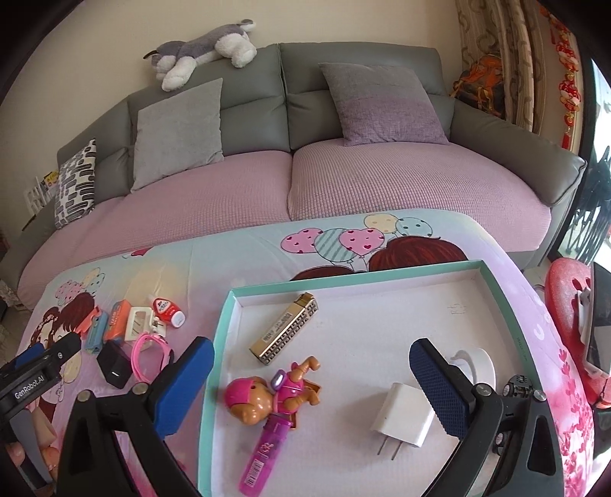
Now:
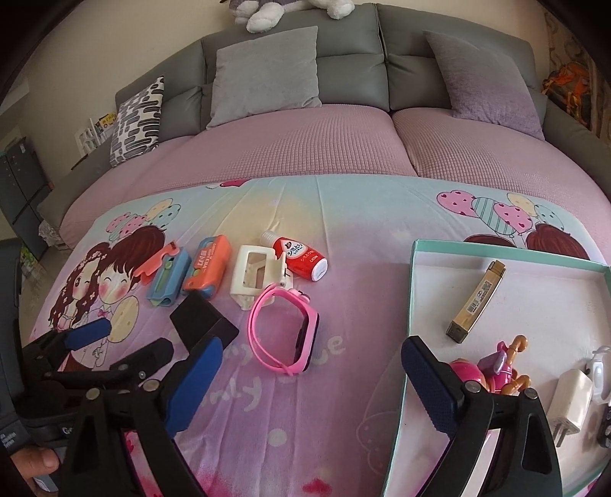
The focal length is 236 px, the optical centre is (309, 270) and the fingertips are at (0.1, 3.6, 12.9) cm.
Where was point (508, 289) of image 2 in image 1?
[328, 314]
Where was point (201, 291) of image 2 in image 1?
[112, 341]
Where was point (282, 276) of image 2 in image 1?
[152, 326]
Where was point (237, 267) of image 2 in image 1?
[128, 322]
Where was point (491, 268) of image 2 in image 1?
[297, 300]
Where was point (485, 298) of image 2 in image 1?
[282, 327]
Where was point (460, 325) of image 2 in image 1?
[254, 352]
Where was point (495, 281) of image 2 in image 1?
[297, 312]
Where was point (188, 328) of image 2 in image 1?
[105, 365]
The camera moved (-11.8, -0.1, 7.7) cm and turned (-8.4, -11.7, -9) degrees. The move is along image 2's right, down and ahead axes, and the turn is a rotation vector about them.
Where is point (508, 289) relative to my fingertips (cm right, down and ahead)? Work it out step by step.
Match in image 1: (328, 314)
Lens distortion: too large to triangulate
Estimated depth ≈ 15.4 cm
Right of the camera ≈ 17.8 cm
Down from the camera ≈ 1.7 cm
From the fingertips = (right, down, depth) - fingertips = (17.8, 1.7, 15.4) - (0.1, 3.6, 12.9) = (17.7, -1.9, 2.5) cm
If I closed now, would that point be between the fingertips? no
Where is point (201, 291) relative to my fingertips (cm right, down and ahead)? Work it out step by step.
Match in image 1: (112, 341)
Lens distortion: too large to triangulate
Estimated depth ≈ 19.9 cm
Right of the camera ≈ -9.9 cm
Down from the camera ≈ 2.0 cm
From the fingertips = (right, down, depth) - fingertips = (-9.9, 2.0, 19.9) - (0.1, 3.6, 12.9) = (-10.0, -1.6, 7.0) cm
If I closed now, would that point be between the fingertips? no
